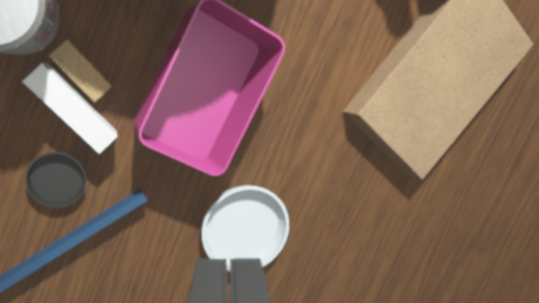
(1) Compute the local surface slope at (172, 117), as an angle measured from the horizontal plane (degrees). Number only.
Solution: 0
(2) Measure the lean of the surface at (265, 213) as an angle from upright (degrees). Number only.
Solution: 90
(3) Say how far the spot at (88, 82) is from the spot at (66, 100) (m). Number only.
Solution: 0.032
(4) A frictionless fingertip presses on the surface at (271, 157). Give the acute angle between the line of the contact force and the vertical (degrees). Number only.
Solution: 0
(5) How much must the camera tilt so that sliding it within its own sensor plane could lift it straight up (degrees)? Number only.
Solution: 66
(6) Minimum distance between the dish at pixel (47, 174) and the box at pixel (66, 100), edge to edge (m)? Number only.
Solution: 0.024
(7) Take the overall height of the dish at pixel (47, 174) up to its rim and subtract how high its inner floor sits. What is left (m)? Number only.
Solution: 0.011
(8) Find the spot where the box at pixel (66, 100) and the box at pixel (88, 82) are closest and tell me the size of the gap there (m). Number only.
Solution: 0.006
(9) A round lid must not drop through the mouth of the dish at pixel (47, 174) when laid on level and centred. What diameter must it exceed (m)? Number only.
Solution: 0.053
